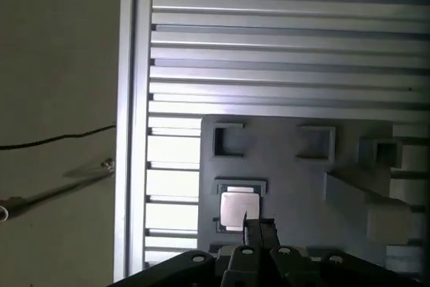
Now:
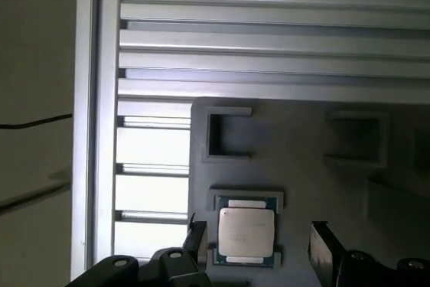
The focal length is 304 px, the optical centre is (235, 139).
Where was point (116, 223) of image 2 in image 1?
[147, 205]
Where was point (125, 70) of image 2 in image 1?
[153, 94]
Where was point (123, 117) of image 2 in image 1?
[151, 128]
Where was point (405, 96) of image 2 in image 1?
[353, 113]
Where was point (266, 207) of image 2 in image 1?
[254, 192]
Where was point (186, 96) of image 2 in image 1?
[197, 113]
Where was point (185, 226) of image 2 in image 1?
[196, 207]
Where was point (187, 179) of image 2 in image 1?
[198, 172]
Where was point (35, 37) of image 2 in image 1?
[50, 47]
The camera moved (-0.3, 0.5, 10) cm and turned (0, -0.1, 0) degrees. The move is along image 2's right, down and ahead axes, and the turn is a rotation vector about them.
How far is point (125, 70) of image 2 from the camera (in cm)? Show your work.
Match in image 1: (153, 94)
Lens distortion: small
Without the rotation = (153, 94) rotated by (0, 0.1, 0) degrees = (154, 94)
Parallax in x = 154 - 125 = 29 px
Pixels from centre = 154 - 235 = -81 px
Depth = (focal length * move right - pixels from centre * move ahead) / parallax = (304 * (-0.3) - (-81) * 10) / 29 = (-91.2 - (-810)) / 29 = 718.8 / 29 = 24.8 cm
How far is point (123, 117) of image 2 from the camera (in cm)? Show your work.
Match in image 1: (151, 128)
Lens distortion: small
Without the rotation = (151, 128) rotated by (0, 0.1, 0) degrees = (152, 128)
Parallax in x = 152 - 123 = 29 px
Pixels from centre = 152 - 235 = -83 px
Depth = (focal length * move right - pixels from centre * move ahead) / parallax = (304 * (-0.3) - (-83) * 10) / 29 = (-91.2 - (-830)) / 29 = 738.8 / 29 = 25.5 cm
